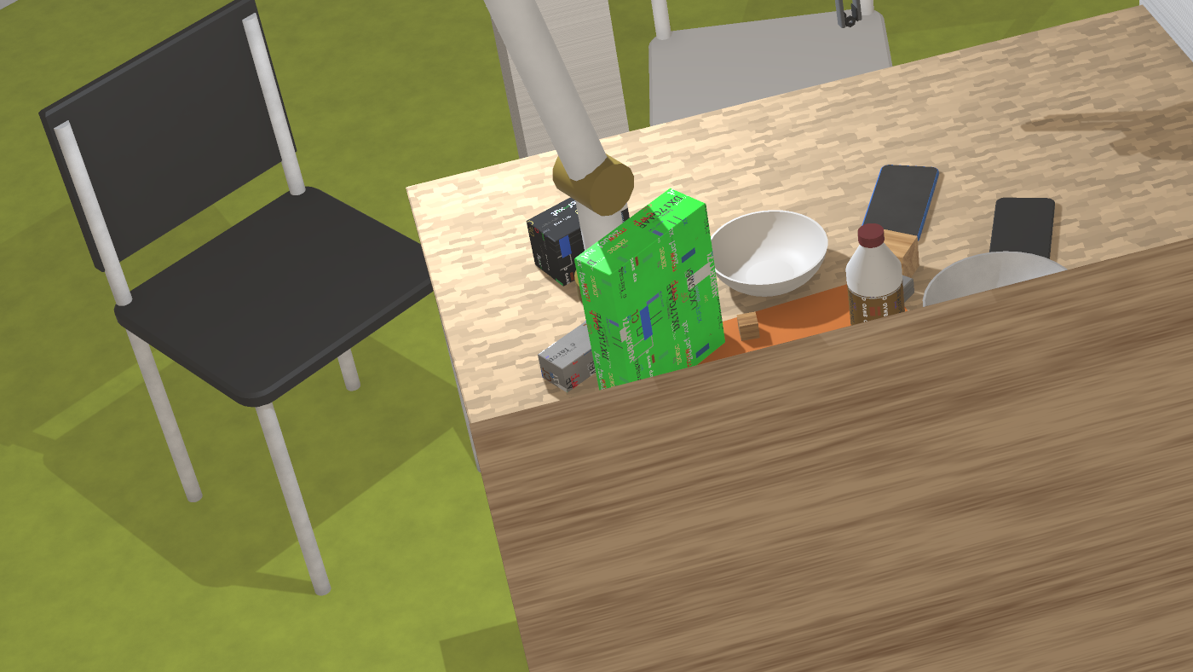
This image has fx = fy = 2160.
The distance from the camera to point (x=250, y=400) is 3.41 m.
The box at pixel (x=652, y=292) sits 2.49 m from the camera.
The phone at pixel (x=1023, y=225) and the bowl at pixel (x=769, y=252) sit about 0.32 m from each other.
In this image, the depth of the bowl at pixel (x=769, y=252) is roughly 2.75 m.
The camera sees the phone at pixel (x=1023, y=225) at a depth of 2.72 m.
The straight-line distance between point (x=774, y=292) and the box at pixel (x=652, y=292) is 0.22 m.
